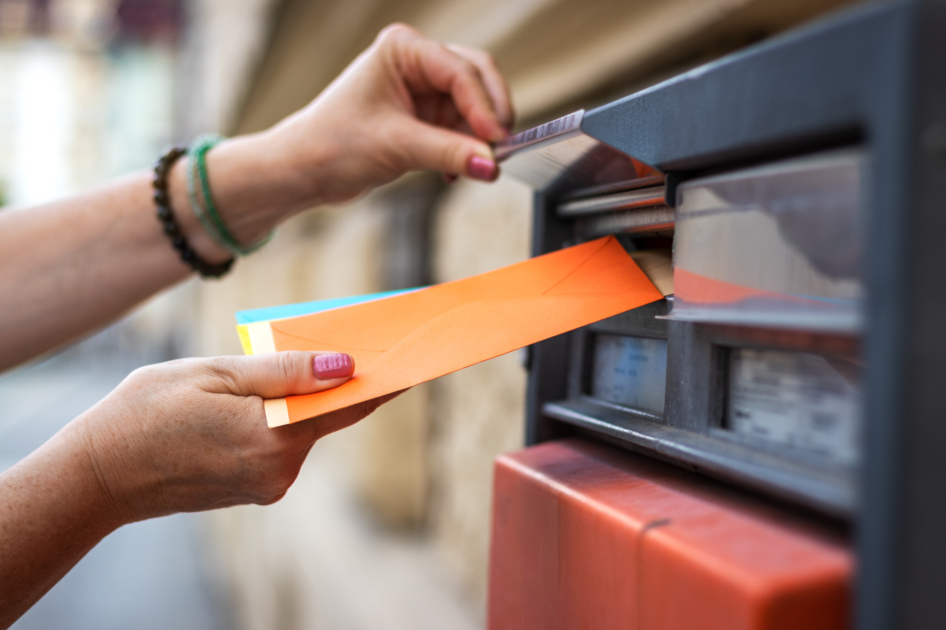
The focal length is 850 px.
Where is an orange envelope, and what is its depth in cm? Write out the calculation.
Position in the image: (456, 324)
Opposite edges: (266, 403), (640, 273)
Size in pixels = √((640 − 266)² + (403 − 273)²) = 396 px
Real size ≈ 19.4 cm
Distance from the camera = focal length × real size ÷ size in pixels = 850 × 19.4 ÷ 396 = 41.6 cm
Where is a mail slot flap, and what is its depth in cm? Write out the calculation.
Position in the image: (571, 161)
Opposite edges: (496, 145), (662, 177)
Size in pixels = √((662 − 496)² + (177 − 145)²) = 169 px
Real size ≈ 8.7 cm
Distance from the camera = focal length × real size ÷ size in pixels = 850 × 8.7 ÷ 169 = 43.8 cm
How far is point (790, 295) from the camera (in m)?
0.32
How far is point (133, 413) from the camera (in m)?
0.43
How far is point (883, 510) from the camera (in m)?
0.28
